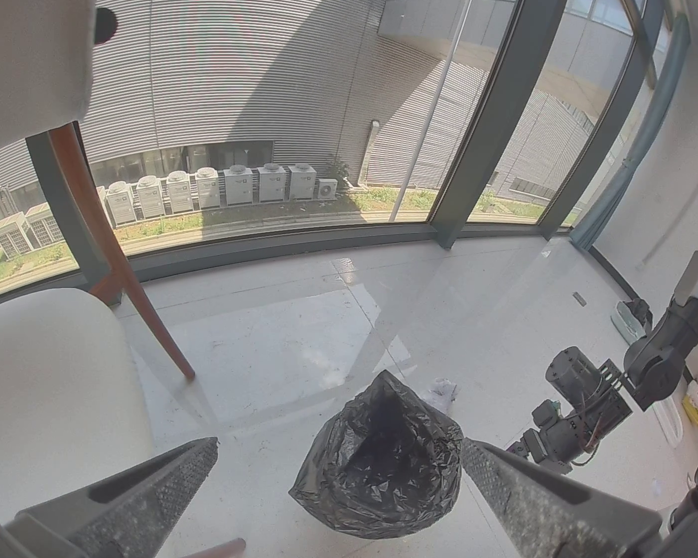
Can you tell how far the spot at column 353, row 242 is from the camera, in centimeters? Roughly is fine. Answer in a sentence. The spot at column 353, row 242 lies at roughly 111 centimeters from the camera.
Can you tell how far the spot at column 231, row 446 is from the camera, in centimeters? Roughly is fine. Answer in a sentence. The spot at column 231, row 446 lies at roughly 47 centimeters from the camera.
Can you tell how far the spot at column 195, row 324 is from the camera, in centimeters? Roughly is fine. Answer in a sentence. The spot at column 195, row 324 lies at roughly 68 centimeters from the camera.
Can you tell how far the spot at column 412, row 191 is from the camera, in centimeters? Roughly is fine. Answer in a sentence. The spot at column 412, row 191 lies at roughly 119 centimeters from the camera.
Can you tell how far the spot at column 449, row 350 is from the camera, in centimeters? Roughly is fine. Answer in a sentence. The spot at column 449, row 350 lies at roughly 85 centimeters from the camera.
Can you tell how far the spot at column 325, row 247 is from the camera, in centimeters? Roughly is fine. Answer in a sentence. The spot at column 325, row 247 lies at roughly 105 centimeters from the camera.
